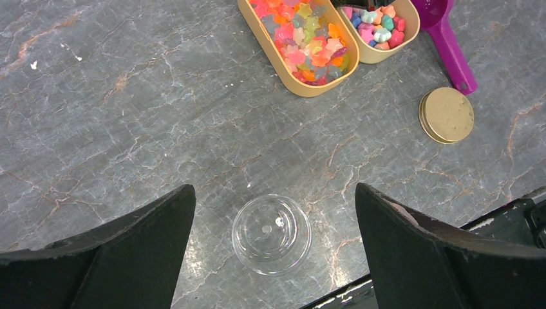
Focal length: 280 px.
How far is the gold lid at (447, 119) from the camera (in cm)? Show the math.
Actual size ≈ 8.1 cm
Opposite edges: (435, 89), (456, 141)
Size in the image = √((456 - 435)² + (141 - 89)²) = 56 px
Distance = focal length × actual size / size in the image = 280 × 8.1 / 56 = 40.5 cm
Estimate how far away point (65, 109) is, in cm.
32.1
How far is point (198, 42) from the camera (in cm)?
36.2
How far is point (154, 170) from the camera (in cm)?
32.8
